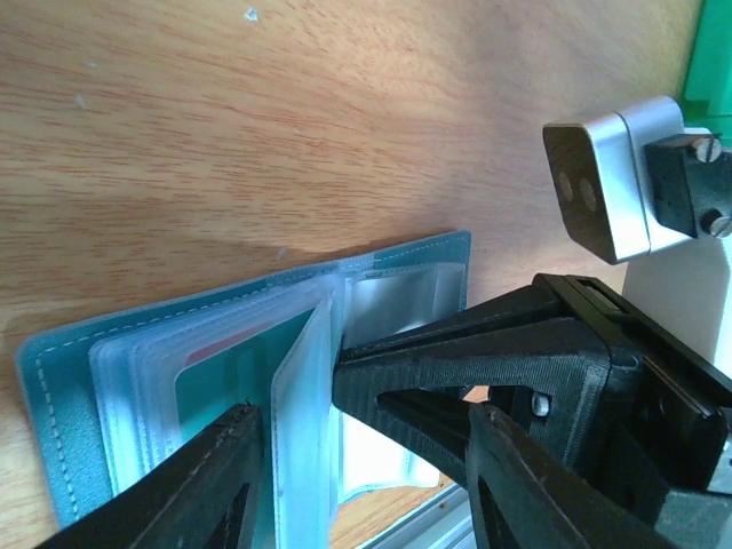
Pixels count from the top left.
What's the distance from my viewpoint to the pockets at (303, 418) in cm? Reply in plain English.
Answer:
Roughly 12.3 cm from the viewpoint.
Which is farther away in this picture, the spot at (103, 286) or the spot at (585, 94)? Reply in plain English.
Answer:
Farther: the spot at (585, 94)
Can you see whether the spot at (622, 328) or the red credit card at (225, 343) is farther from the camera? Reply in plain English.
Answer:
The spot at (622, 328), it's more distant.
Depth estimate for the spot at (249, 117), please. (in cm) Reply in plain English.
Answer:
Depth: 11.2 cm.
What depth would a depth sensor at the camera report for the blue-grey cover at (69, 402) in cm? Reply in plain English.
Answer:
Maybe 9.8 cm.
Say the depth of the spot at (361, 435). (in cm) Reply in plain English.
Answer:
It's about 16.3 cm away.
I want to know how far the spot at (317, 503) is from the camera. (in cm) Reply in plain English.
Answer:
13.4 cm or so.
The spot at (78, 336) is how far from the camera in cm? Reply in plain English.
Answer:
Roughly 9.6 cm from the viewpoint.
